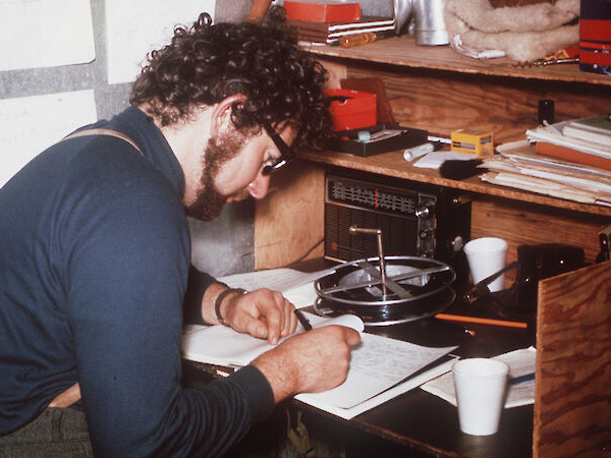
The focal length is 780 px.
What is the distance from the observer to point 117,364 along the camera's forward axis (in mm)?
1088

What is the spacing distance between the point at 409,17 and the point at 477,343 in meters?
0.95

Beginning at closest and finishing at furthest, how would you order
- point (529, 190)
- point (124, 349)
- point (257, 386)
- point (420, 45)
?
point (124, 349), point (257, 386), point (529, 190), point (420, 45)

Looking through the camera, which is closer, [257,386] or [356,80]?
[257,386]

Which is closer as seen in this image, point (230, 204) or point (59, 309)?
point (59, 309)

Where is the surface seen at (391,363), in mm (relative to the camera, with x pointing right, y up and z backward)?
(167, -262, -1533)

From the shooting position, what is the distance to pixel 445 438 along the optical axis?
1305mm

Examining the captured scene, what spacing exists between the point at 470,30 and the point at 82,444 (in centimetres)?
124

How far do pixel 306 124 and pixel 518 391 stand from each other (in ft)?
2.19

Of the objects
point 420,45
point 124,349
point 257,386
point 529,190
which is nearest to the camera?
point 124,349

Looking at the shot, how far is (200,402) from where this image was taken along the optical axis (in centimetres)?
124

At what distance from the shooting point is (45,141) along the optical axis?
1.81 meters

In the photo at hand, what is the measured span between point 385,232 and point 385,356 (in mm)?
618

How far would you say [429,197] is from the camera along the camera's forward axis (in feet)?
6.58

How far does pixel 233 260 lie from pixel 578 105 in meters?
1.02

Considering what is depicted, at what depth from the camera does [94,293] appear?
1.08 metres

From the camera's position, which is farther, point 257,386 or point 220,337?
point 220,337

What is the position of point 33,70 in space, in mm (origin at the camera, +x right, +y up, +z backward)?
(-622, 362, -1764)

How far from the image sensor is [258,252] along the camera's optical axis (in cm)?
235

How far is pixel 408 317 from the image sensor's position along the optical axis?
5.80 ft

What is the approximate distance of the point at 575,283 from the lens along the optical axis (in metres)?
1.22

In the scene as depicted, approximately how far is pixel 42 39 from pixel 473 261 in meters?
1.15

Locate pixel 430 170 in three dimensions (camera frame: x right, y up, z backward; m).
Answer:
(0.30, 0.14, -1.91)
